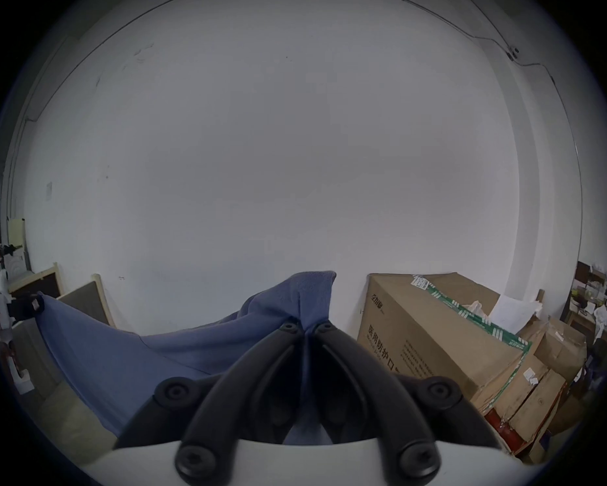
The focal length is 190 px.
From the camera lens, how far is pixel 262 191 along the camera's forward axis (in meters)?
0.66

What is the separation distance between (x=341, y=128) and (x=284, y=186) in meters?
0.32

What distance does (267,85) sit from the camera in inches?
22.33

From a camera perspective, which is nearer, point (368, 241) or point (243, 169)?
point (243, 169)

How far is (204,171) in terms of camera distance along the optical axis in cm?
62.5

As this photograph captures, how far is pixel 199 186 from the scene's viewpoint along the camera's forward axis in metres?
0.63

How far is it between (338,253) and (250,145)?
539mm

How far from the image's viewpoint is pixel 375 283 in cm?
68.8

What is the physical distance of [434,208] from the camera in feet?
2.31

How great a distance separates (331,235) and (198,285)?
1.969 feet

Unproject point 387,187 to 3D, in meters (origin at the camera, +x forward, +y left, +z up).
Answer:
(0.677, -0.340, 0.221)

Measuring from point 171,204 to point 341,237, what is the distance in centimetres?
71.5

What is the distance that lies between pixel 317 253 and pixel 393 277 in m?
0.35

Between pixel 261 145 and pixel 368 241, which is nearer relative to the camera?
pixel 261 145

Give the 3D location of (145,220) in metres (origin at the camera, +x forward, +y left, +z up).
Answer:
(0.637, 0.712, 0.098)

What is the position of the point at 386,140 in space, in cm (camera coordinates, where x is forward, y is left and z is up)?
(63.5, -33.8, 41.8)

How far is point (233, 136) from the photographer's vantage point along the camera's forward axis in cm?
60.6

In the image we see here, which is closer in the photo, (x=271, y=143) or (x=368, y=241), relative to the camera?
(x=271, y=143)

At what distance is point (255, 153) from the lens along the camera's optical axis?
0.63m

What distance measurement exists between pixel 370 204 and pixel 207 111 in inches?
30.67

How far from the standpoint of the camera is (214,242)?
681 mm
